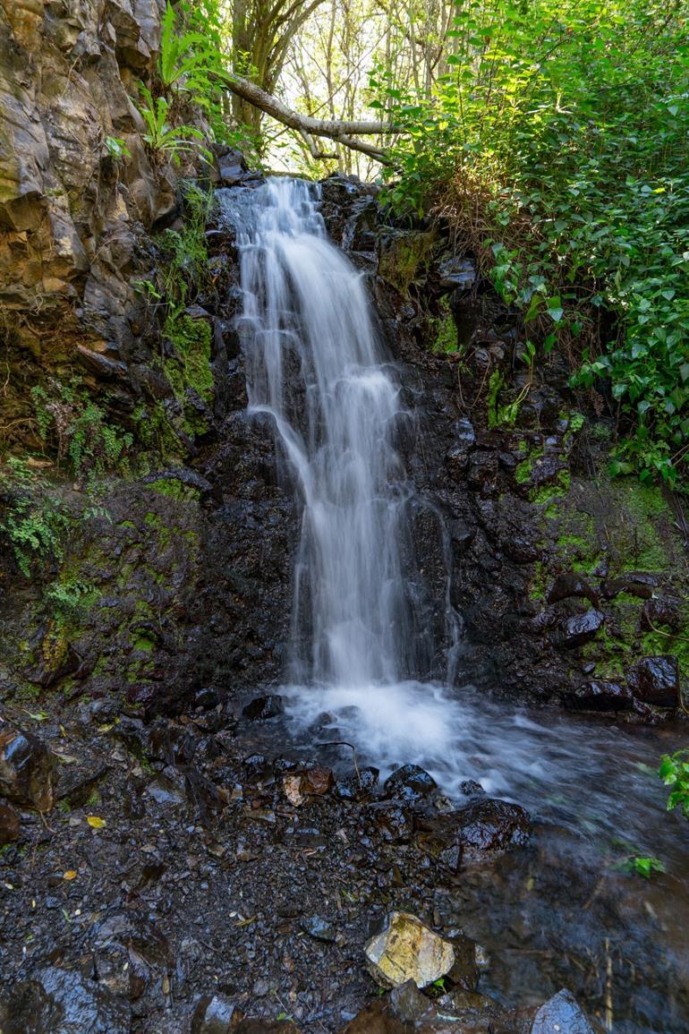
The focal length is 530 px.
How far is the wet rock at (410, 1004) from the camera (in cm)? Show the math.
Edge pixels: (394, 988), (421, 1018)
True span ≈ 15.3 cm
Span in the image = √((421 - 394)² + (1018 - 988)²) = 40 px
Depth = focal length × true span / span in the image = 530 × 15.3 / 40 = 202.7 cm
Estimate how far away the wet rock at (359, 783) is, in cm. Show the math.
Edge pixels: (335, 790), (379, 778)
True span ≈ 28.6 cm
Span in the image = √((379 - 335)² + (790 - 778)²) = 46 px
Depth = focal length × true span / span in the image = 530 × 28.6 / 46 = 329.5 cm
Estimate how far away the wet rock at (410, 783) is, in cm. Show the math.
Edge pixels: (383, 785), (437, 785)
True span ≈ 33.8 cm
Span in the image = 437 - 383 = 54 px
Depth = focal length × true span / span in the image = 530 × 33.8 / 54 = 331.7 cm
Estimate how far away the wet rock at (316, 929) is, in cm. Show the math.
Edge pixels: (303, 920), (335, 941)
True span ≈ 17.1 cm
Span in the image = √((335 - 303)² + (941 - 920)²) = 38 px
Depth = focal length × true span / span in the image = 530 × 17.1 / 38 = 238.5 cm
